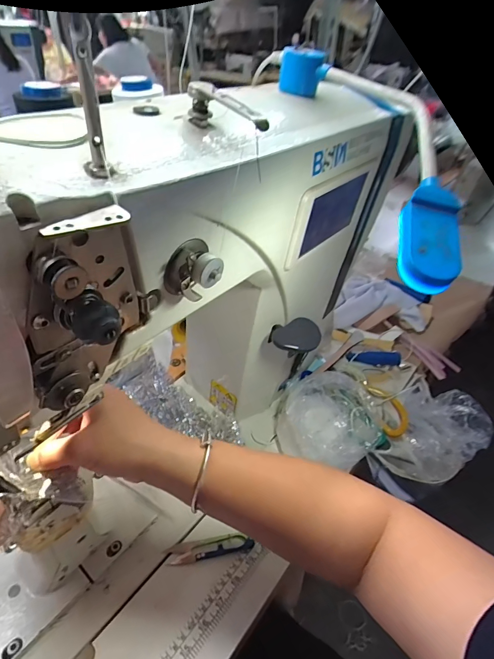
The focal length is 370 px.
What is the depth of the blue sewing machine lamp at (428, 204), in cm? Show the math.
Opposite edges: (289, 46), (446, 290)
Actual size ≈ 20.1 cm
Size in pixels = sqrt((446 - 289)^2 + (290 - 46)^2) = 290 px
Distance = focal length * actual size / size in pixels = 370 * 20.1 / 290 = 25.6 cm
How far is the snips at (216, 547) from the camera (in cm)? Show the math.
Opposite edges: (168, 556), (252, 539)
Actual size ≈ 10.0 cm
Size in pixels = sqrt((252 - 168)^2 + (556 - 539)^2) = 86 px
Distance = focal length * actual size / size in pixels = 370 * 10.0 / 86 = 43.0 cm
